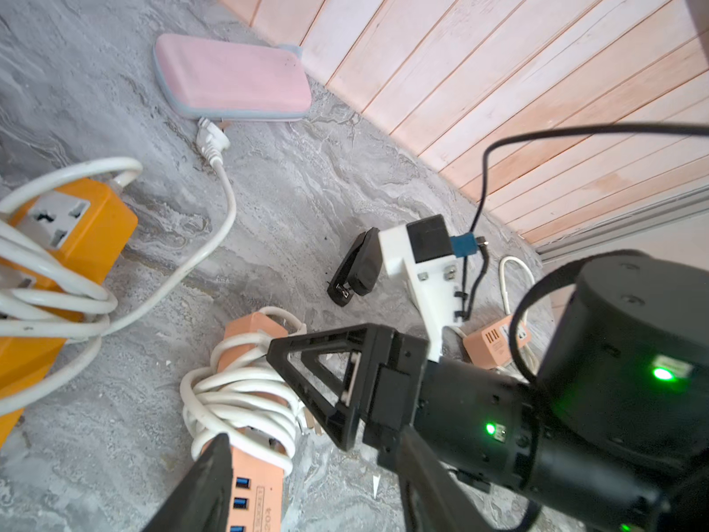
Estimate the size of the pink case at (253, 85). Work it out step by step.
True span ≈ 16.6 cm
Endpoints: (156, 72), (310, 93)
Span in the image = √((310 - 156)² + (93 - 72)²) = 155 px
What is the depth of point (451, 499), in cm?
6.4
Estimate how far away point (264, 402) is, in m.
0.193
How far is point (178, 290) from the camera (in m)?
0.251
